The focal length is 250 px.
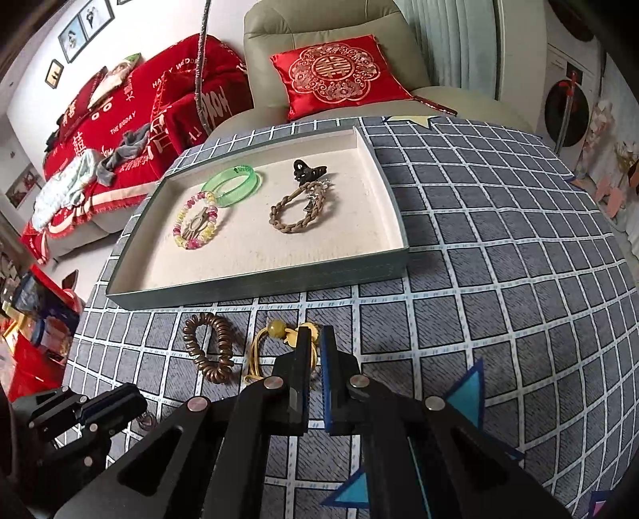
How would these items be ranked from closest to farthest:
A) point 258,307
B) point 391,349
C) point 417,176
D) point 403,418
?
point 403,418 → point 391,349 → point 258,307 → point 417,176

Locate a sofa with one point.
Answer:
(120, 127)

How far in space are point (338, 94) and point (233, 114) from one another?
25.44 inches

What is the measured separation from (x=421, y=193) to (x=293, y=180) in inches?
5.62

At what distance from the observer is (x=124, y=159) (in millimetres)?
862

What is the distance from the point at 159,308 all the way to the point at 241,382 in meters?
0.12

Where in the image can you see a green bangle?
(232,185)

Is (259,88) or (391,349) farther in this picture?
(259,88)

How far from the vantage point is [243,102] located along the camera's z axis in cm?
103.9

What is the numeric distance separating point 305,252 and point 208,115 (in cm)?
97.5

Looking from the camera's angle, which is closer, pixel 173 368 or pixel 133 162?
pixel 173 368

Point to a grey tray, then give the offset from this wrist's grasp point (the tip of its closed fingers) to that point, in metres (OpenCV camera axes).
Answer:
[256,285], offset (-0.042, -0.027, 0.047)

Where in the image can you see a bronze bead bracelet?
(209, 347)

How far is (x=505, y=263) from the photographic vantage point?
0.16 meters

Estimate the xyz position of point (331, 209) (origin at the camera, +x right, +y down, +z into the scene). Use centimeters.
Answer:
(1.8, -6.1, 23.1)

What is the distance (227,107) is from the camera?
95.2 centimetres

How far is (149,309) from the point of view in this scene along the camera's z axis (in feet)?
0.70

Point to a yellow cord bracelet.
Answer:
(275, 339)

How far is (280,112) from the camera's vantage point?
28.88 inches

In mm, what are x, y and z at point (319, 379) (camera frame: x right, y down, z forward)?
(4, 70, 151)

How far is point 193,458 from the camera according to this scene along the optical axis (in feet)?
0.15

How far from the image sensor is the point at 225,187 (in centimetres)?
29.6

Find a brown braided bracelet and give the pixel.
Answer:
(299,216)
